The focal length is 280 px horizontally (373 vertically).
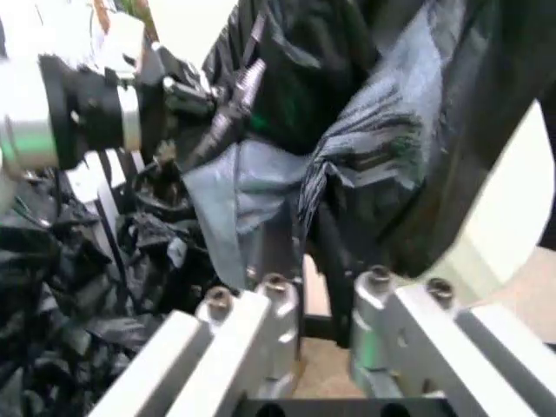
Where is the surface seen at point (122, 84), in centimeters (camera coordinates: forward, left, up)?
(24.1, 13.0, 8.1)

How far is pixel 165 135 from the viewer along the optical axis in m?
0.268

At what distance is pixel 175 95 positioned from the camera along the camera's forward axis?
251 millimetres

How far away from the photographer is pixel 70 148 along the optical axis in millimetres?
218

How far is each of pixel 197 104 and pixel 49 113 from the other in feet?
0.368

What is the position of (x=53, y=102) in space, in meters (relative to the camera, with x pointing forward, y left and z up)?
(0.207, 0.163, 0.060)

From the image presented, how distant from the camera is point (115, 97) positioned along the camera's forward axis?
0.236 meters

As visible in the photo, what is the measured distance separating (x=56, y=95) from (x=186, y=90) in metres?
0.097

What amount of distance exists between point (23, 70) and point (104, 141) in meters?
0.060

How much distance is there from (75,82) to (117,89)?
30 millimetres

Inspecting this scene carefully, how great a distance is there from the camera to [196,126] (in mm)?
270

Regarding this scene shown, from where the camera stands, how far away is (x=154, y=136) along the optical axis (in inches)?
10.35

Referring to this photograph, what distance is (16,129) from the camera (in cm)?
19.7

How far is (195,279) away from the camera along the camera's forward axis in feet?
2.658

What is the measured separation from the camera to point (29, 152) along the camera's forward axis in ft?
0.673

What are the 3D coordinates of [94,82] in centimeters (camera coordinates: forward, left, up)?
(23.0, 14.7, 7.9)
